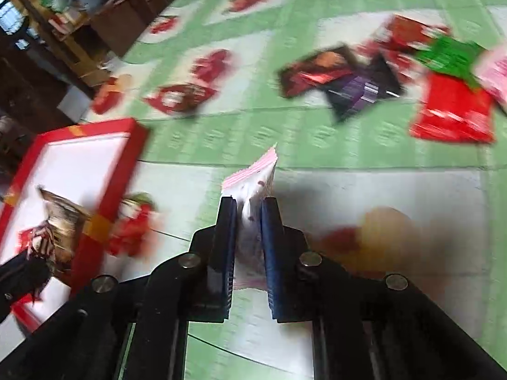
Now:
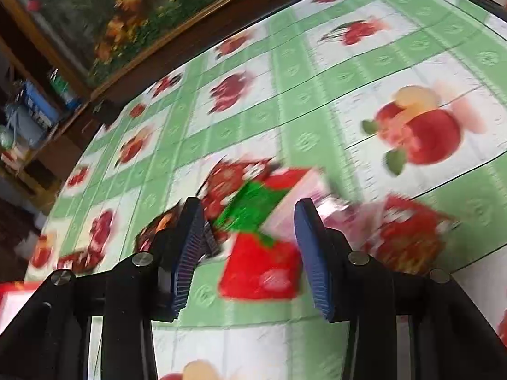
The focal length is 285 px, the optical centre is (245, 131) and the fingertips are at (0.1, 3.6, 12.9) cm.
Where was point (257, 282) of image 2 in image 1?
[462, 124]
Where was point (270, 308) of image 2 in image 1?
[465, 154]
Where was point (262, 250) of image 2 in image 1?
[468, 95]
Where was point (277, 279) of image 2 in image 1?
[480, 125]
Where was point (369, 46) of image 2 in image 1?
out of view
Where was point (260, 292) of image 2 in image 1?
[463, 135]
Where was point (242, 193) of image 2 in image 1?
[438, 41]
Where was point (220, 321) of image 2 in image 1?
[412, 162]
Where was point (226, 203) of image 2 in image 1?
[418, 48]
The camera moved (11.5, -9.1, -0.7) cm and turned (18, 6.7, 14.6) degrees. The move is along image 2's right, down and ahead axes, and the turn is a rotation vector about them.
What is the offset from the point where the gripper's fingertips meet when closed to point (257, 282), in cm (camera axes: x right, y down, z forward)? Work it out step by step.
Match in image 1: (462, 124)
Lens distortion: too large to triangulate
Depth by eye: about 16.9 cm
Right of the camera: about 0.8 cm
Down from the camera: about 10.0 cm
From the fingertips = (right, down, depth) - fingertips = (0.8, 10.0, 16.9) - (0.1, 3.6, 12.9) = (0.7, 6.4, 4.0) cm
Is that point where the fingertips would close? no
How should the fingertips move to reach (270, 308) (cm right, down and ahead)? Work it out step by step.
Match in image 1: (465, 154)
Lens distortion: too large to triangulate
Depth by eye: about 16.2 cm
Right of the camera: about 1.6 cm
Down from the camera: about 11.8 cm
From the fingertips = (right, down, depth) - fingertips = (1.6, 11.8, 16.2) - (0.1, 3.6, 12.9) = (1.5, 8.2, 3.3) cm
Is that point where the fingertips would close? no
